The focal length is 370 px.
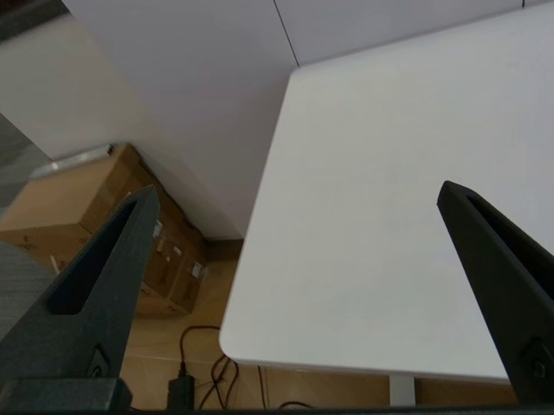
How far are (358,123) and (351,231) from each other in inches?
8.33

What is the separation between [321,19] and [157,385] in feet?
3.98

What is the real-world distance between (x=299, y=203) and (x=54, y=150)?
111.3 centimetres

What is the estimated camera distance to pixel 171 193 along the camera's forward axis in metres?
1.33

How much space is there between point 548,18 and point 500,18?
71 millimetres

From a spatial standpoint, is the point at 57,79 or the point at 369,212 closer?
the point at 369,212

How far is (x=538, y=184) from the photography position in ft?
1.34

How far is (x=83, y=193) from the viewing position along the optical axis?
108.4 cm

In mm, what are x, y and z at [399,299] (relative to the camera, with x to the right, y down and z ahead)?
(126, 95, 384)

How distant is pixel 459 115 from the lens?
0.52 meters

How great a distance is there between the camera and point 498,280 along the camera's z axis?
90mm

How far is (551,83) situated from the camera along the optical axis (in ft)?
1.62

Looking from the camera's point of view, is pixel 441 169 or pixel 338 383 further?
pixel 338 383

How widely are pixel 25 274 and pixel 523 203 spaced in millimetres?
2308

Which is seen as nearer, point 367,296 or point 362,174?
point 367,296

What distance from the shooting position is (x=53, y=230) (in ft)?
3.47

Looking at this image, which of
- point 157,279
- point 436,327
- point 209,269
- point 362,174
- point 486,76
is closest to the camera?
point 436,327

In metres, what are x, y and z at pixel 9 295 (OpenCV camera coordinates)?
(-1.404, 0.465, 1.927)

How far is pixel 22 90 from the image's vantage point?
1.08 metres

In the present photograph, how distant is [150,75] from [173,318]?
915 mm

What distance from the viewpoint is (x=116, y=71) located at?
948mm

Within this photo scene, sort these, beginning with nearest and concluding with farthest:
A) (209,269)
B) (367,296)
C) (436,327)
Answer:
(436,327), (367,296), (209,269)

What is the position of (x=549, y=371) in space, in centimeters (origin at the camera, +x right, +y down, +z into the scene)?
(5.5, 3.3, 7.4)
